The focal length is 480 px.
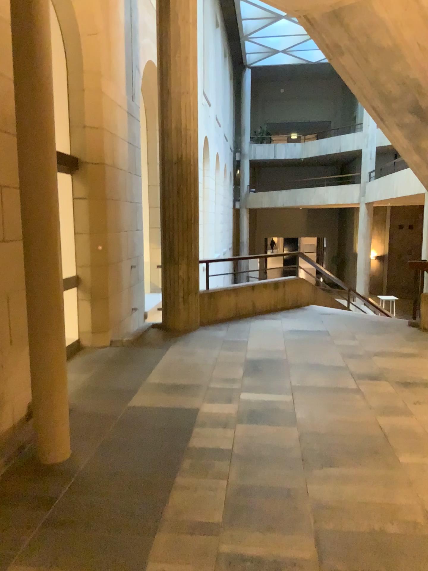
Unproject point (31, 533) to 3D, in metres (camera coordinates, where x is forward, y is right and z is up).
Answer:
(2.29, -0.88, -1.22)

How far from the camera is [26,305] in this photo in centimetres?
300

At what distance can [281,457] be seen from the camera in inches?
120

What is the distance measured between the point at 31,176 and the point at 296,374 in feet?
9.99

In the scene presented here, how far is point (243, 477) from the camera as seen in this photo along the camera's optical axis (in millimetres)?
2807

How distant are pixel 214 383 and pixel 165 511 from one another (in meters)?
1.95

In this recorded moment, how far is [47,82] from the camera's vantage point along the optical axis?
8.98 feet

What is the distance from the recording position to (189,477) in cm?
280

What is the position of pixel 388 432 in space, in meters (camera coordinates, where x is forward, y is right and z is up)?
(3.40, 1.25, -1.10)

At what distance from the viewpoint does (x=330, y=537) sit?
7.51 ft

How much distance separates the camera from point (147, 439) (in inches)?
129

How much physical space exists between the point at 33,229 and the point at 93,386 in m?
1.92

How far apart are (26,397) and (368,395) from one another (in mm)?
2802

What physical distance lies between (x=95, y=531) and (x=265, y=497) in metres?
0.90

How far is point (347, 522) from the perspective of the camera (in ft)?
7.90

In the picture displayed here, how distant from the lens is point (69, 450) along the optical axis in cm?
308

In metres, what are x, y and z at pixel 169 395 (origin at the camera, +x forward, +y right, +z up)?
(4.12, -0.38, -1.00)
